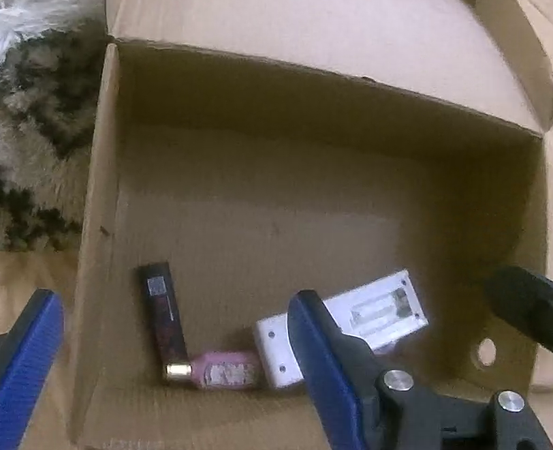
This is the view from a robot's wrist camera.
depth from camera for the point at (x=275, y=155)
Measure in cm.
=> Depth: 29.3 centimetres.
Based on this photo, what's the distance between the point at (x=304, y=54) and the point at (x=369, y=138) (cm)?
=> That's roughly 10.8 centimetres.
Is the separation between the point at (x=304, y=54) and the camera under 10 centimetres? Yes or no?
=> No
